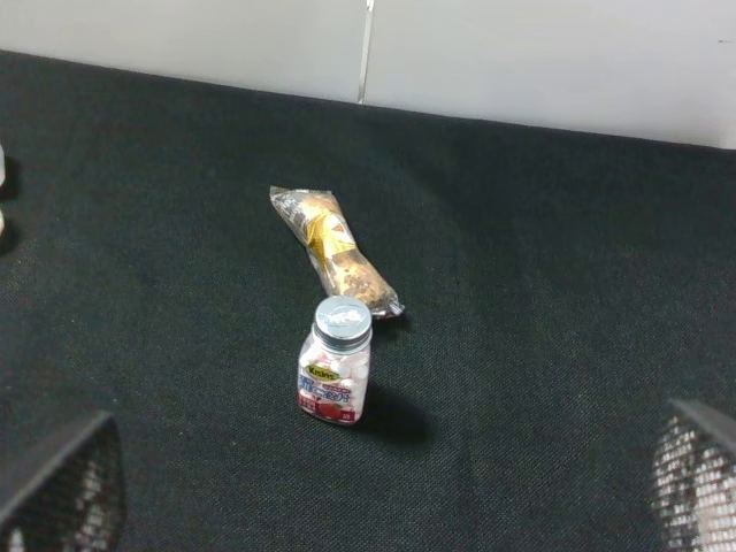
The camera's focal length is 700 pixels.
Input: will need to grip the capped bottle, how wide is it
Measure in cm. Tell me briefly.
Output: Approximately 4.1 cm.
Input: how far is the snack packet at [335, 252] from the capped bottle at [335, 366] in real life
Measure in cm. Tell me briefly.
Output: Estimated: 11.1 cm.
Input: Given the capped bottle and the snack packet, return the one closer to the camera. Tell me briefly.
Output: The capped bottle sits closer.
